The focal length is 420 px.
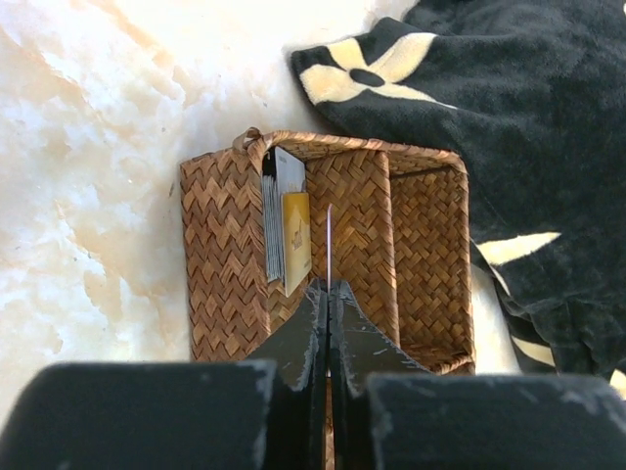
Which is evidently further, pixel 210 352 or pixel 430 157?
pixel 430 157

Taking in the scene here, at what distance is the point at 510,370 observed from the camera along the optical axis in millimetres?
533

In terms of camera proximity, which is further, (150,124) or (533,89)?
(533,89)

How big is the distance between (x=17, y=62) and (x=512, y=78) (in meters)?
0.31

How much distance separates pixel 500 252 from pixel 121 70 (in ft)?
1.09

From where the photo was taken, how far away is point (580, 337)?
0.45 meters

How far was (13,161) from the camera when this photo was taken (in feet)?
0.63

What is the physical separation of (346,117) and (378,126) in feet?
0.07

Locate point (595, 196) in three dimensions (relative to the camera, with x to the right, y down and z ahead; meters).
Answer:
(0.223, -0.031, 0.323)

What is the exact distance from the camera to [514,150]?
297 millimetres

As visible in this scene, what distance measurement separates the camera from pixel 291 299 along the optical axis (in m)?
0.23

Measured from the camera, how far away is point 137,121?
0.23 meters

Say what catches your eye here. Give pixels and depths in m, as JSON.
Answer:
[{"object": "wicker basket", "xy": [222, 255], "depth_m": 0.212}, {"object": "cards", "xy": [290, 236], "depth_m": 0.231}]

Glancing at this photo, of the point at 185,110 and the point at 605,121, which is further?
the point at 605,121

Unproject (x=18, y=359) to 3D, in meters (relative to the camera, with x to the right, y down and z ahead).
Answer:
(-0.131, 0.056, 0.191)

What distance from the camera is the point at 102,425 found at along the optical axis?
31mm

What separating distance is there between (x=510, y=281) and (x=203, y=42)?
333 millimetres

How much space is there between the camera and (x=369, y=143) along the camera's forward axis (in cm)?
23.8
